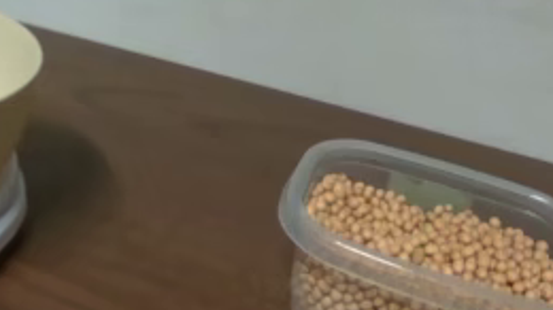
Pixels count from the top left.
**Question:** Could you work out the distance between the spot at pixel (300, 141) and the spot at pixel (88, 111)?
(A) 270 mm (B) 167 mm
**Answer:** (B) 167 mm

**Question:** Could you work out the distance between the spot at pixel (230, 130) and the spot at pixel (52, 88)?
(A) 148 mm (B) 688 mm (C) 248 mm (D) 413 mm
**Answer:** (A) 148 mm

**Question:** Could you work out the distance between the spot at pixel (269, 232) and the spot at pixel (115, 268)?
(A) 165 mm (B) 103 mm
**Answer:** (B) 103 mm

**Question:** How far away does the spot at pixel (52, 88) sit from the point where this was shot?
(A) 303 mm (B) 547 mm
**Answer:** (B) 547 mm

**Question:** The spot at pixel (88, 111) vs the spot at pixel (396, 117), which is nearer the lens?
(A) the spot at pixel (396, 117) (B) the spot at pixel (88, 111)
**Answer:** (B) the spot at pixel (88, 111)

